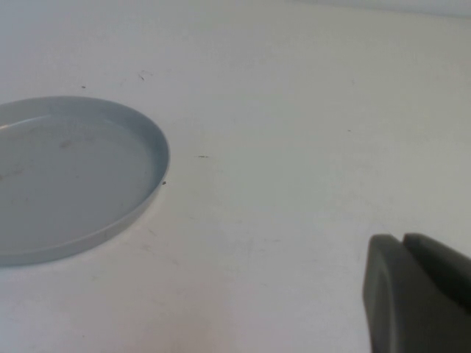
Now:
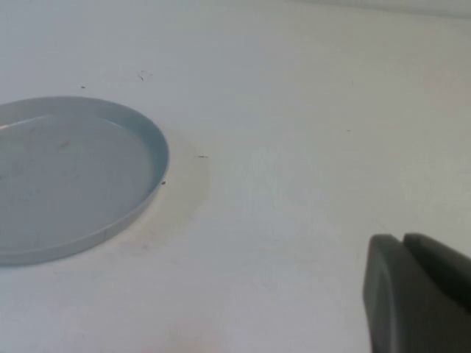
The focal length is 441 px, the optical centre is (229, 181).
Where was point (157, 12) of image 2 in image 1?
[157, 12]
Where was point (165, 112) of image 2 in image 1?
[165, 112]
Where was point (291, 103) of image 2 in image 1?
[291, 103]
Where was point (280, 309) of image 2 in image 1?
[280, 310]
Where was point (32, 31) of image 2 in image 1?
[33, 31]
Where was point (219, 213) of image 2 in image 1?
[219, 214]
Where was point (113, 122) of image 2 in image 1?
[114, 122]
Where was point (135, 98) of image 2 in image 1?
[136, 98]
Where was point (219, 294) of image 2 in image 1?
[219, 295]
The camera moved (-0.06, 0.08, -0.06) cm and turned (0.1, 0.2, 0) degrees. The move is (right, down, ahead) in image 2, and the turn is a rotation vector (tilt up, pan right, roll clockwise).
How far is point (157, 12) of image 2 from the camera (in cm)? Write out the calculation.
In image 1: (157, 12)
Lens distortion: small
Corrected for the turn = (157, 12) rotated by (-0.1, -0.2, 0) degrees = (155, 13)
Shift in x = 155 - 157 = -2 px, too small to triangulate
Depth by eye ≈ 60.4 cm
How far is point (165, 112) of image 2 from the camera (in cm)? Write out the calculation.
In image 1: (165, 112)
Lens distortion: small
Corrected for the turn = (165, 112) rotated by (-0.1, -0.2, 0) degrees = (163, 113)
Shift in x = 163 - 165 = -2 px, too small to triangulate
Depth by eye ≈ 41.8 cm
